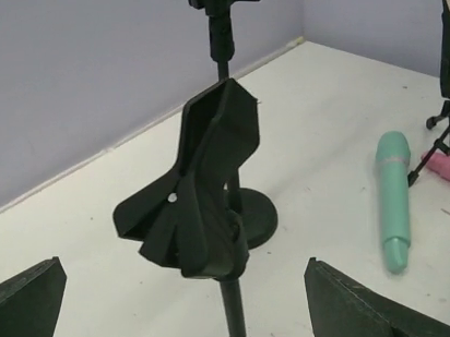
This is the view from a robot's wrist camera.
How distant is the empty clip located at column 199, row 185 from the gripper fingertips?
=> ~0.037 m.
